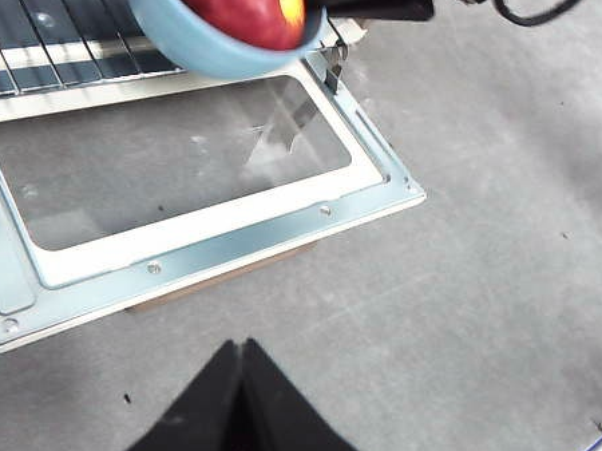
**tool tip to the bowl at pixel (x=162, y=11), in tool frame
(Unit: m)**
left: 0.04, up: 0.06 and forward: 0.24

